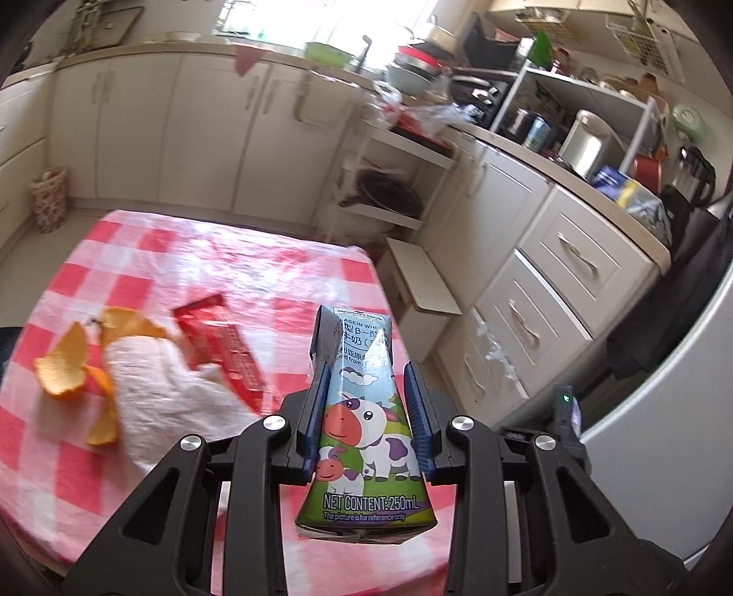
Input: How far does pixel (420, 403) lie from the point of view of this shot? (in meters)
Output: 0.091
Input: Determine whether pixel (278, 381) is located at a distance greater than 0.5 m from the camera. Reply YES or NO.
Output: NO.
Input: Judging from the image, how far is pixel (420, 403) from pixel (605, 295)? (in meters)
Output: 0.605
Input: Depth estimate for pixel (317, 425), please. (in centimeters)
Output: 8.3
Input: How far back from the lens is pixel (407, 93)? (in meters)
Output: 0.940
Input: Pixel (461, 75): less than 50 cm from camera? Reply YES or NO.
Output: NO.
